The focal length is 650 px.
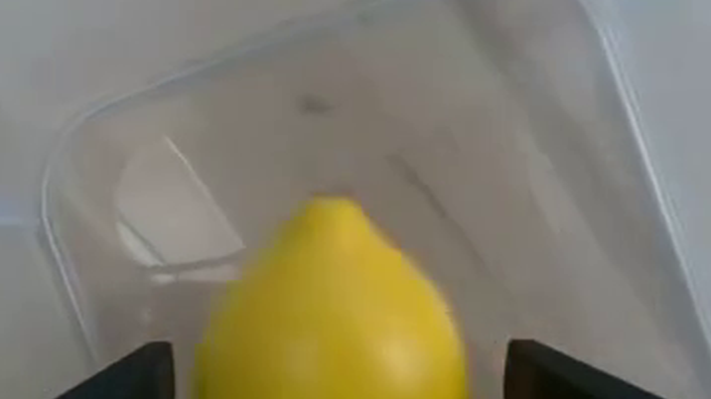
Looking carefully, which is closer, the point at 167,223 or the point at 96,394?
the point at 96,394

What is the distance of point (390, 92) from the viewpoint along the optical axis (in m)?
0.14

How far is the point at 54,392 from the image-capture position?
0.12 meters

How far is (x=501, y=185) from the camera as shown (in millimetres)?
136

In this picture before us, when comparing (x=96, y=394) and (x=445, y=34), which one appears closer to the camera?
(x=96, y=394)

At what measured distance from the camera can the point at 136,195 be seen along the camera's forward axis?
0.421 ft

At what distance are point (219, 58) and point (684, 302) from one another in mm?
107

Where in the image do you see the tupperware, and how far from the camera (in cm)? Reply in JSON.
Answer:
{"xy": [533, 159], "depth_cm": 13.7}

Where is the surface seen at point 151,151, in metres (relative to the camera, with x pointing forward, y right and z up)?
(0.129, -0.042, 0.010)

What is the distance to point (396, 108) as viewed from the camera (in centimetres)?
13.5

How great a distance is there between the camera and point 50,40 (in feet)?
0.42

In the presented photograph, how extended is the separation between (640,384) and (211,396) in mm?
88

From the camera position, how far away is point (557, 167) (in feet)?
0.45

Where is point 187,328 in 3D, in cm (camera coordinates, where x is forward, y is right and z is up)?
(12.8, -3.5, -2.7)

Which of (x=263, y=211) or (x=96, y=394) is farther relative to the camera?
(x=263, y=211)

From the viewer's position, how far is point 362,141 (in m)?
0.13

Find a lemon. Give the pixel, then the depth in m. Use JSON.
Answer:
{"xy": [332, 382], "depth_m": 0.098}

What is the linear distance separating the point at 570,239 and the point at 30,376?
0.376ft

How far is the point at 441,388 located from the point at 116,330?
6.7 centimetres
